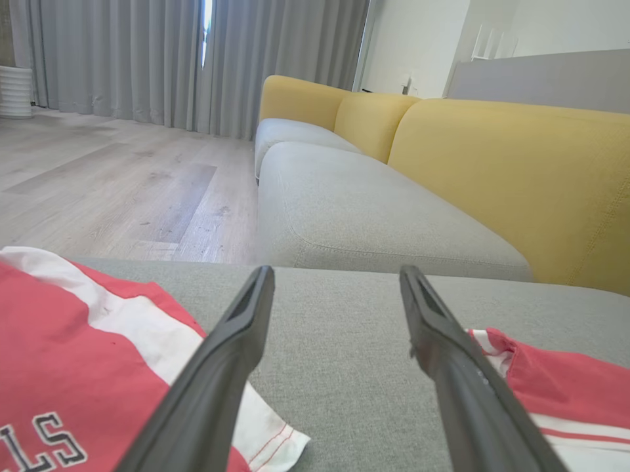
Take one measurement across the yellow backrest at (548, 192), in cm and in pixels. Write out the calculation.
Actual size ≈ 41.4 cm
Edge pixels: (533, 273), (564, 108)
Apparent size = sqrt((564 - 533)^2 + (273 - 108)^2) = 168 px
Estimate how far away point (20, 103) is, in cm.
222.1
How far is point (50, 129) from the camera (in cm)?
216.6
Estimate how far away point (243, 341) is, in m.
0.08
